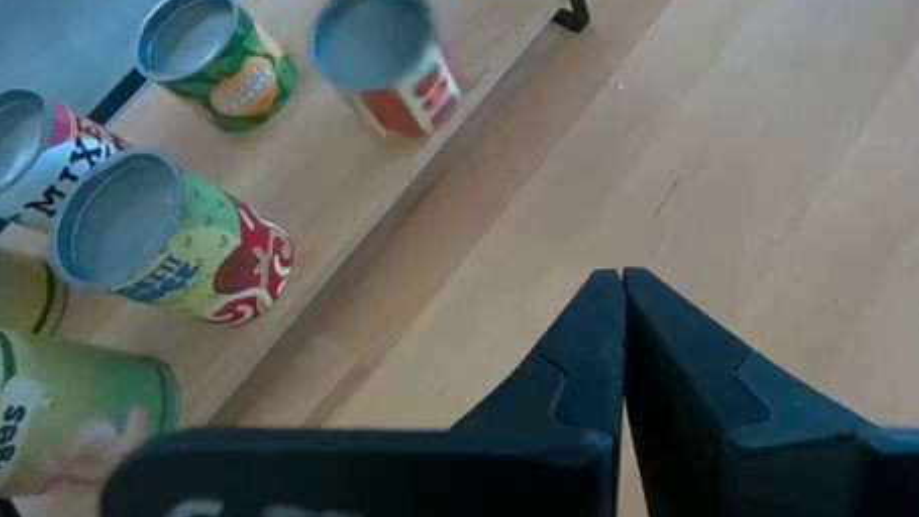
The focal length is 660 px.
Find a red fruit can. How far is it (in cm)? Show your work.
Pixel: (378, 53)
Edge pixels: (331, 82), (442, 44)
Span in the image = sqrt((442 - 331)^2 + (82 - 44)^2) = 117 px
Actual span ≈ 5.8 cm
Depth = focal length * actual span / span in the image = 660 * 5.8 / 117 = 32.7 cm
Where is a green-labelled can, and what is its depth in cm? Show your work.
Pixel: (29, 408)
Edge pixels: (40, 338), (40, 493)
Span in the image = 493 - 338 = 155 px
Actual span ≈ 6.6 cm
Depth = focal length * actual span / span in the image = 660 * 6.6 / 155 = 28.1 cm
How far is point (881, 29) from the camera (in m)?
0.382
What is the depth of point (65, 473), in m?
0.279
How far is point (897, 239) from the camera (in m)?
0.333
